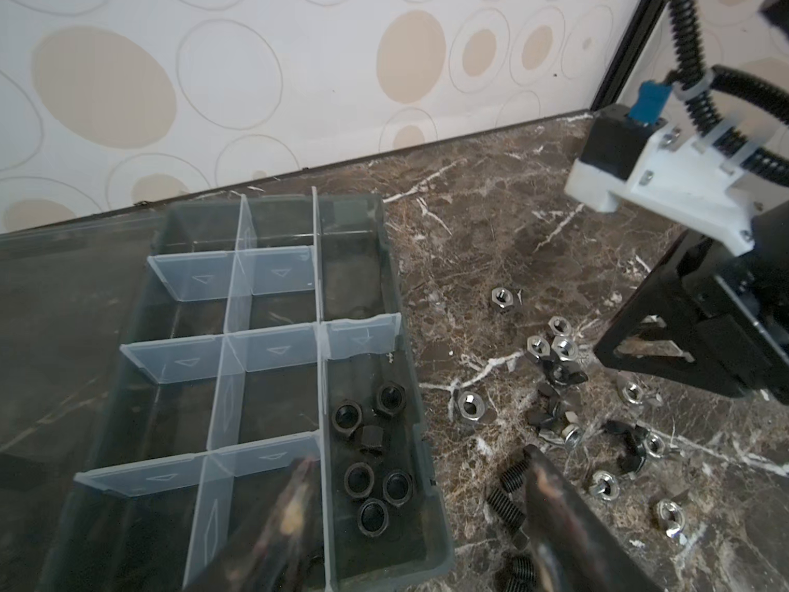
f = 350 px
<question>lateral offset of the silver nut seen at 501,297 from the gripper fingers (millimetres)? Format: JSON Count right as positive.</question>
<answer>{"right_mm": 84}</answer>
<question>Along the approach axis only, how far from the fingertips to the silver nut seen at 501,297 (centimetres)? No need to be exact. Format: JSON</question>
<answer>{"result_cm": 25}</answer>
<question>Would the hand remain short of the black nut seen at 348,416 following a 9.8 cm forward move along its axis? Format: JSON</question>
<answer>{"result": true}</answer>
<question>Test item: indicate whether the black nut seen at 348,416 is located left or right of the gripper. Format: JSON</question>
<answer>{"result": "left"}</answer>
